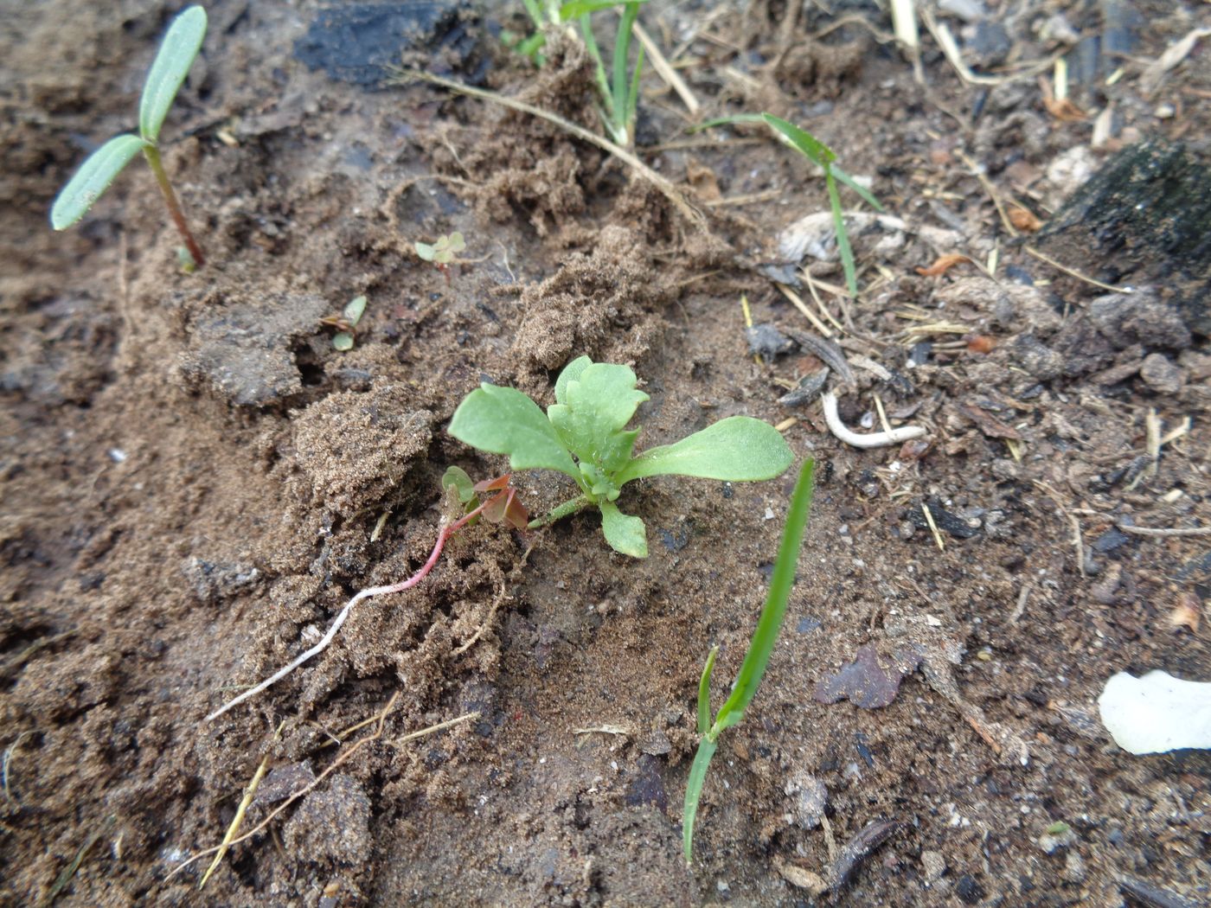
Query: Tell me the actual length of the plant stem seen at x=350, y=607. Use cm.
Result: 4.9 cm
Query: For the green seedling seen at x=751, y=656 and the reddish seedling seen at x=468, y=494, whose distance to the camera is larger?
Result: the reddish seedling
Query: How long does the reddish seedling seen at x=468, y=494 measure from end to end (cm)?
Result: 5.4 cm
